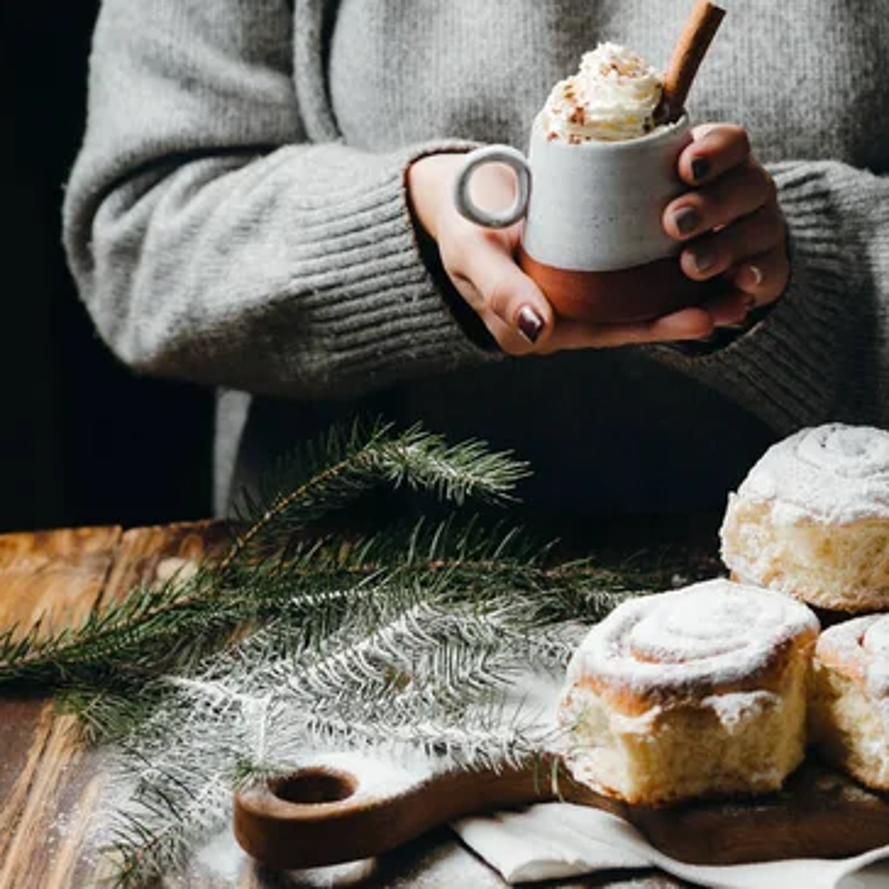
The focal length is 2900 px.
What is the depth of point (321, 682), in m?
1.363
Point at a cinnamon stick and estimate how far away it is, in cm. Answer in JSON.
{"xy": [687, 57], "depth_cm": 132.1}
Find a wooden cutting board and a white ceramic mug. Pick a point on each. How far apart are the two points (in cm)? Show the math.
Wooden cutting board: pixel (675, 829), depth: about 125.0 cm
White ceramic mug: pixel (594, 221), depth: about 133.5 cm
Difference in the image plane: about 27.0 cm
Depth difference = 133.5 - 125.0 = 8.5 cm
Distance = sqrt(difference in the image plane^2 + depth difference^2) = sqrt(27.0^2 + 8.5^2) = 28.3 cm
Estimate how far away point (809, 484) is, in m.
1.335
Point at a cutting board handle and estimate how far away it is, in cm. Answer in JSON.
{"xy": [370, 814], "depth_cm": 125.1}
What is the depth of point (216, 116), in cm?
167.6
